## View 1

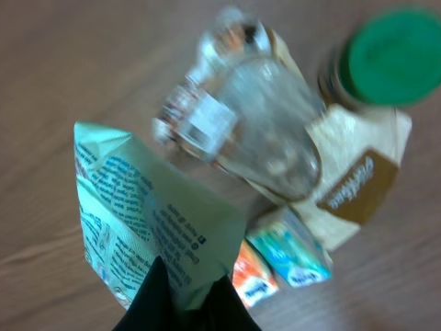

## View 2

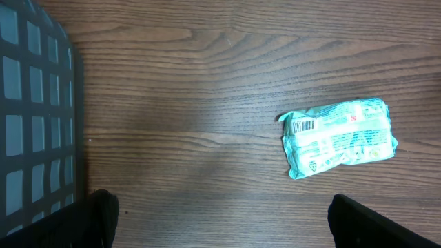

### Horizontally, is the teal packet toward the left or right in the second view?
Right

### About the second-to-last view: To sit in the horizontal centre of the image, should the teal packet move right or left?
Left

